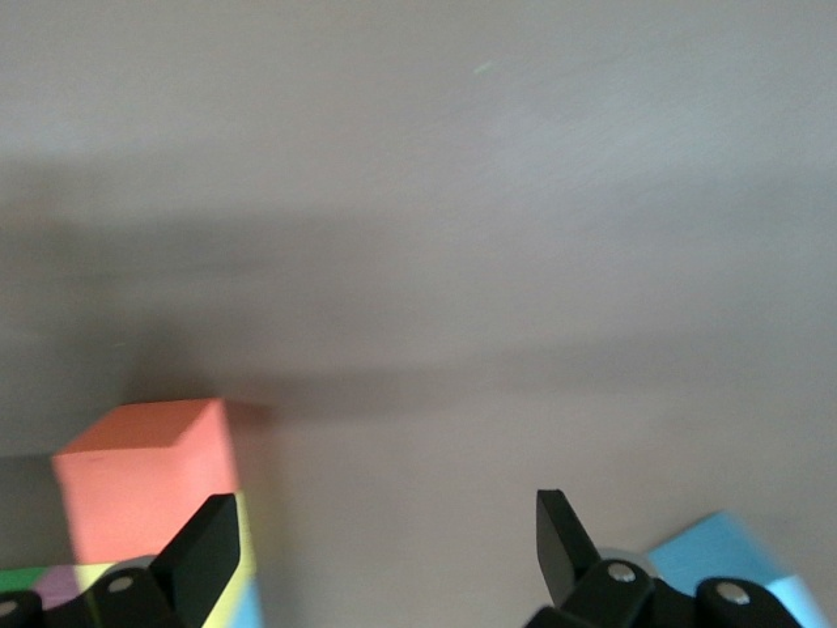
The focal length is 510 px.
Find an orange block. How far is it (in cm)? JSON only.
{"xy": [137, 474], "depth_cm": 24.4}
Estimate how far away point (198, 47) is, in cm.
25.6
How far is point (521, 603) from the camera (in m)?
0.341
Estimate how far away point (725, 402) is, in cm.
31.1
